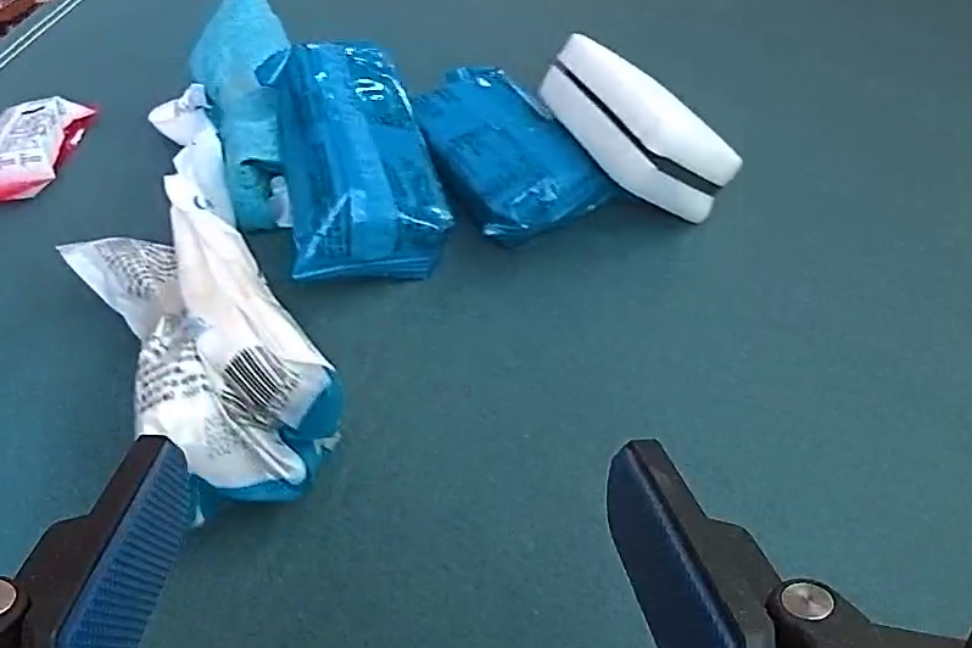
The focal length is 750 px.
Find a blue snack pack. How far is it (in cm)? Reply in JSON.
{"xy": [368, 201], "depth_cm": 22.4}
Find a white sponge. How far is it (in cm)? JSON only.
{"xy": [625, 119], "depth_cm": 21.5}
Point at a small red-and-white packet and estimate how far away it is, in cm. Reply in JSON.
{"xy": [16, 157], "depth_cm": 31.3}
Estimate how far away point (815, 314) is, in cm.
19.7
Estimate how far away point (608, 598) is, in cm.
15.4
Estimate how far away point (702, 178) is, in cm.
21.9
